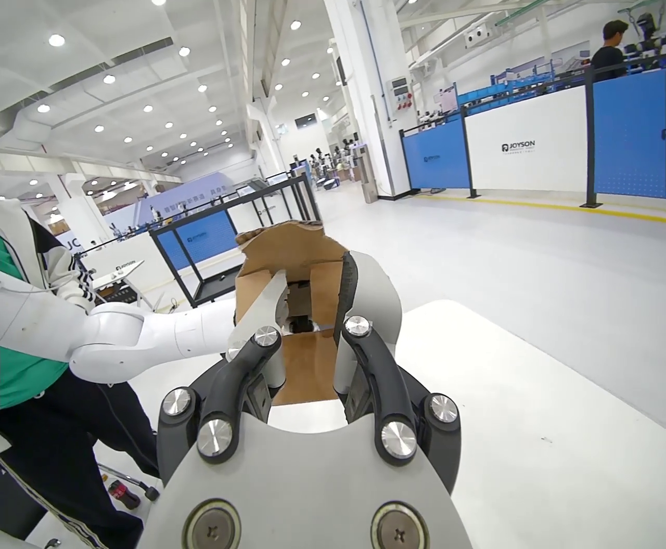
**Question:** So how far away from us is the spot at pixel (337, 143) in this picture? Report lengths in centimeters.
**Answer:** 583

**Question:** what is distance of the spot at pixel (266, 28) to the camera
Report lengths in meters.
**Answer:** 3.88

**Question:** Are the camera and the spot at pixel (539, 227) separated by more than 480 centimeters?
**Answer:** nope

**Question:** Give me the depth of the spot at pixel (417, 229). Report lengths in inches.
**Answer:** 118

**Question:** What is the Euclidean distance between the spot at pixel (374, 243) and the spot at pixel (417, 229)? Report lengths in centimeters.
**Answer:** 56

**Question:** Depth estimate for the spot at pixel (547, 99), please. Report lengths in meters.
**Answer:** 2.02

